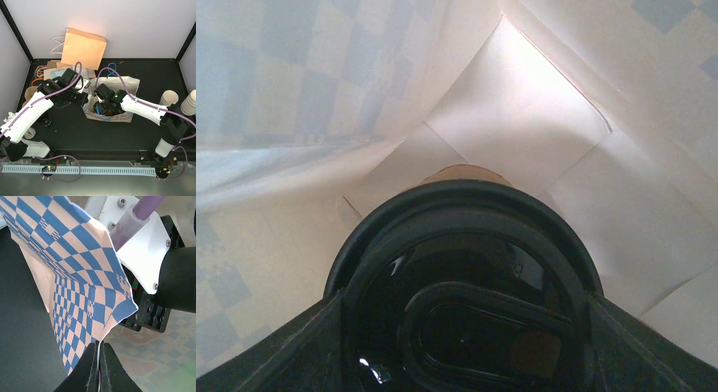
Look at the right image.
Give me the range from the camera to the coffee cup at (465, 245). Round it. approx. 3 in
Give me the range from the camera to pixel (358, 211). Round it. approx. 8 in
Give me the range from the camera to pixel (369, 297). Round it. approx. 3 in
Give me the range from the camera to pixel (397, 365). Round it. approx. 4 in
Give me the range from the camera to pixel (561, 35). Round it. approx. 8 in
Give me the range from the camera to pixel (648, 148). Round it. approx. 8 in
